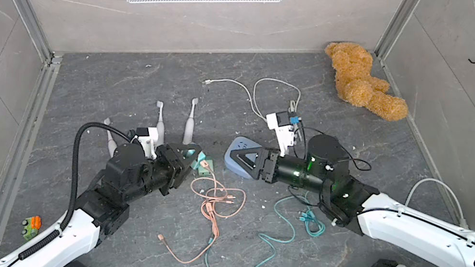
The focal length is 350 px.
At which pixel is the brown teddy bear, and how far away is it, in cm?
(353, 64), 108.5 cm
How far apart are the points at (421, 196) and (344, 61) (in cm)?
40.9
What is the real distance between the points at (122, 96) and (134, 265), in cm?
50.0
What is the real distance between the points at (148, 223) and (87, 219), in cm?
32.0
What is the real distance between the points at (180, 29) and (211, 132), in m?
0.375
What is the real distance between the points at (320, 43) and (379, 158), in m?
0.437
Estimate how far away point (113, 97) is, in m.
1.115
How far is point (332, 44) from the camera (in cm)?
118.0
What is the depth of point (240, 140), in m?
0.982
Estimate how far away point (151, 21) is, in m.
1.171
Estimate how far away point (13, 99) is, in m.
1.056
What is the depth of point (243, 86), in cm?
113.1
